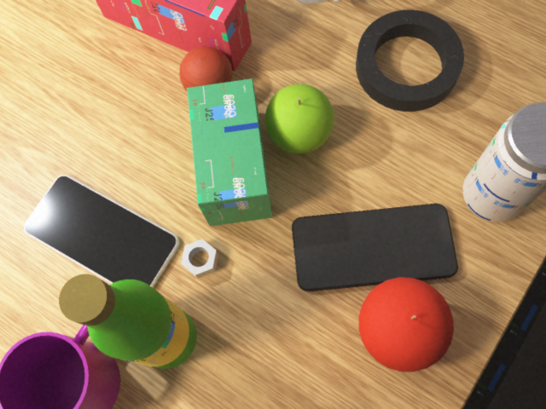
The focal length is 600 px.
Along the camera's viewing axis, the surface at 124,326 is 41.3 cm out.
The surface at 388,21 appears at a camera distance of 65.7 cm.
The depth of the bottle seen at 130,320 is 41.6 cm.
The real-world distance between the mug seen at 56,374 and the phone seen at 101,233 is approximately 14.3 cm.
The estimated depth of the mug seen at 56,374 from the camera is 57.6 cm.
